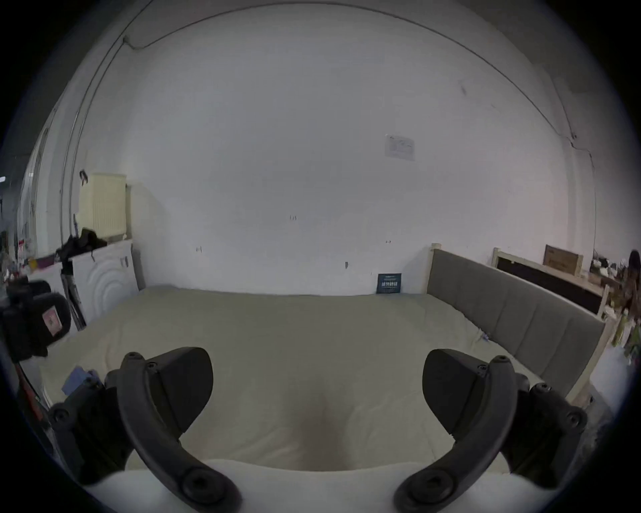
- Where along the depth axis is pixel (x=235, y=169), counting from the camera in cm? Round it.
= 101
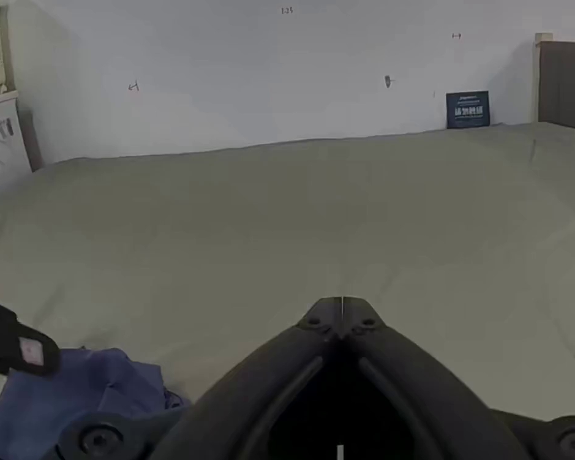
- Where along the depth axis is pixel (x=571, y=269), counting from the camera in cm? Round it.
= 38
